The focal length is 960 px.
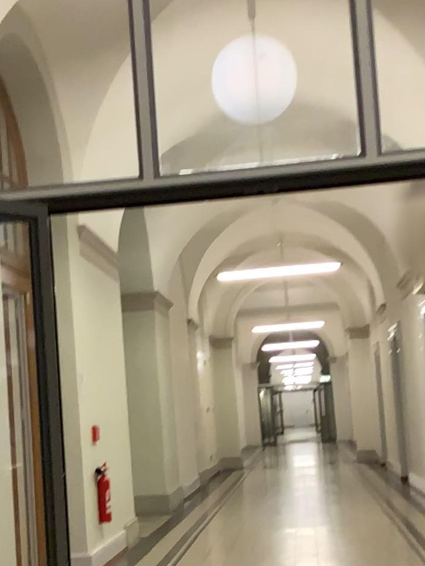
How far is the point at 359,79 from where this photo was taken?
11.8 ft

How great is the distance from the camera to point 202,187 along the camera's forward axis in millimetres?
3521

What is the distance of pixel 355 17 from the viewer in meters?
3.62

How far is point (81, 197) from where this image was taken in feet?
11.6

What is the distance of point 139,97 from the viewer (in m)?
3.65
